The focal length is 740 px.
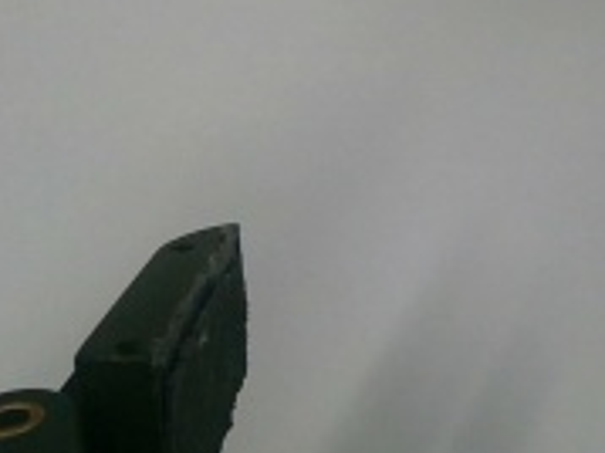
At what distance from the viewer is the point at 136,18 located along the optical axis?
0.26 m

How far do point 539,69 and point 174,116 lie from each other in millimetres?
122

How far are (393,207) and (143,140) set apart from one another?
7.9 cm

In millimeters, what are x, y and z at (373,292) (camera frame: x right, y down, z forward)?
(20, 18, 201)

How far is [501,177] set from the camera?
219 mm

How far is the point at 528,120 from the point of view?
0.758 ft

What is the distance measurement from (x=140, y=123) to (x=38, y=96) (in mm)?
35

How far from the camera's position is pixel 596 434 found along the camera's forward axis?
17.8 centimetres

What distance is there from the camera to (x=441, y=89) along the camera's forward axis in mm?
239

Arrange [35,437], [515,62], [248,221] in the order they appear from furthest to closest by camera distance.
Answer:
[515,62] > [248,221] > [35,437]

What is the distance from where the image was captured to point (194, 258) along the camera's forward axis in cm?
9.1

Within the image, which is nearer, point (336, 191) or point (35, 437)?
point (35, 437)

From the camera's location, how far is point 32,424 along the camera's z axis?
0.224ft

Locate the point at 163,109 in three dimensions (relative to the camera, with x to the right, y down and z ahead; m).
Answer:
(-0.043, -0.037, 0.237)

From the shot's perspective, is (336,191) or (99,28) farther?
(99,28)

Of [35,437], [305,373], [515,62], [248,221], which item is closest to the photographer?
[35,437]

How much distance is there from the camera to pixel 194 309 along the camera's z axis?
0.08m

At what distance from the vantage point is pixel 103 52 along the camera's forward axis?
251 millimetres

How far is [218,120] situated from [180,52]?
0.105 feet

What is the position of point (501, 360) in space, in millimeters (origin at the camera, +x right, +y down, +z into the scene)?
(53, 35, 189)

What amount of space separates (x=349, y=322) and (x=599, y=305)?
0.229 ft

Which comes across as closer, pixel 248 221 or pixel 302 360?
pixel 302 360

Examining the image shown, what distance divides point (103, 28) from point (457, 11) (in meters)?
0.12
